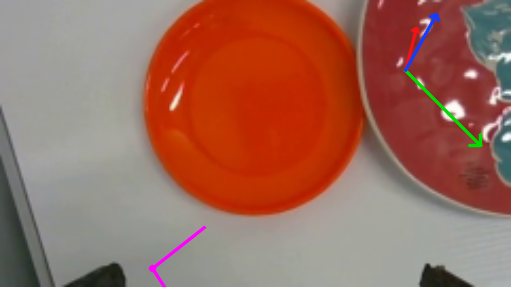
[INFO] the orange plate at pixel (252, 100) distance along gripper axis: 20.6 centimeters
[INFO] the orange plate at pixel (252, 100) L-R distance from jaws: 2.0 centimeters left
